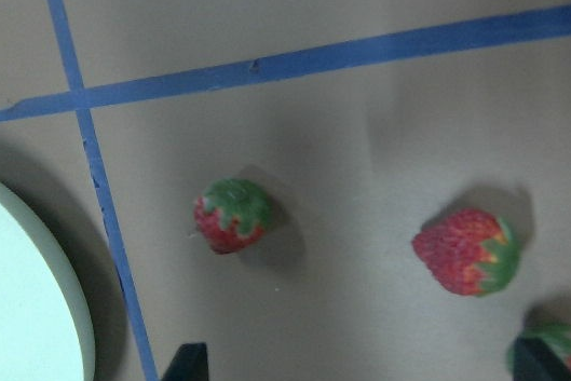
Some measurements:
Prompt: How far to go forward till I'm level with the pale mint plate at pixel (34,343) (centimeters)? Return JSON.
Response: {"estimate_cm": 13.4}

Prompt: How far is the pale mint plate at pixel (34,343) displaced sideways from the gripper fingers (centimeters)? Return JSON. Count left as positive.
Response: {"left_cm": 18.7}

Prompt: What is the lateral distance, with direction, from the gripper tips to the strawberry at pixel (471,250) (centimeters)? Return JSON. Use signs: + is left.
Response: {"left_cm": -3.8}

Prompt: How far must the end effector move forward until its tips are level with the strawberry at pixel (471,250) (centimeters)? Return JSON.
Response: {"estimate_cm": 1.2}

